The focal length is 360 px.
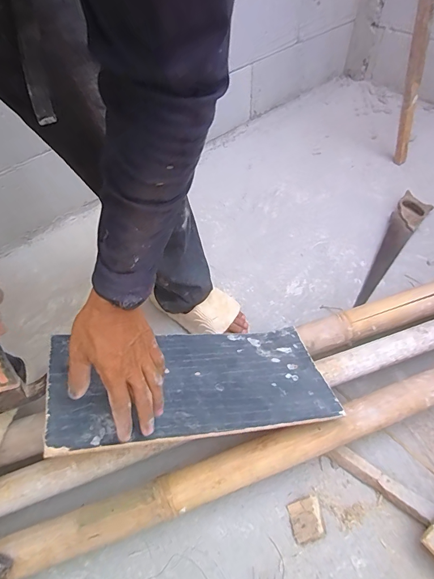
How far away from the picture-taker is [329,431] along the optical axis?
0.62m

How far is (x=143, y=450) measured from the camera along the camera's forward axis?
24.25 inches

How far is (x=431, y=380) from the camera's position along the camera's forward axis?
0.67m

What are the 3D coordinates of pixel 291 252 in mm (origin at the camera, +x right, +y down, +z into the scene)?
(210, -103, 1022)

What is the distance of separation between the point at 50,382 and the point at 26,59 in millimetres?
406

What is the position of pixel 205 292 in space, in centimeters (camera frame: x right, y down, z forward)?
(-2.4, 0.6, 79.4)

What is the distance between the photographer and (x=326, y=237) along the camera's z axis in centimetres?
105.9

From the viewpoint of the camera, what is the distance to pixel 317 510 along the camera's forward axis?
62.2 cm

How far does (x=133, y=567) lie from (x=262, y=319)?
1.780ft

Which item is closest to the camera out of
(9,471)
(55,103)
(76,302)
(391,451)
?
(55,103)

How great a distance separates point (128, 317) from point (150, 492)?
31.4 cm

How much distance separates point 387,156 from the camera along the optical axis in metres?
1.29

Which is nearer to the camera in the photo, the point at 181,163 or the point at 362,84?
the point at 181,163

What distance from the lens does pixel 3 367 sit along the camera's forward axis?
486mm

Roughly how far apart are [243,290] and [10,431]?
0.59 meters

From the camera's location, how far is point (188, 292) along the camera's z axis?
78.3 cm

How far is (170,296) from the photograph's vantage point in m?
0.80

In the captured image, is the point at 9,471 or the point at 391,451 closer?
the point at 9,471

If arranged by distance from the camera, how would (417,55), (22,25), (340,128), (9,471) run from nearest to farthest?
1. (22,25)
2. (9,471)
3. (417,55)
4. (340,128)

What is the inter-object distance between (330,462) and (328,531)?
11.1 cm

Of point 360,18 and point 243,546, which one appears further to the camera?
point 360,18

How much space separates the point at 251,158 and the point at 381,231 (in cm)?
53.8

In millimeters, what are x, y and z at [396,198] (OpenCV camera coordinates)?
(560, -284, 1134)
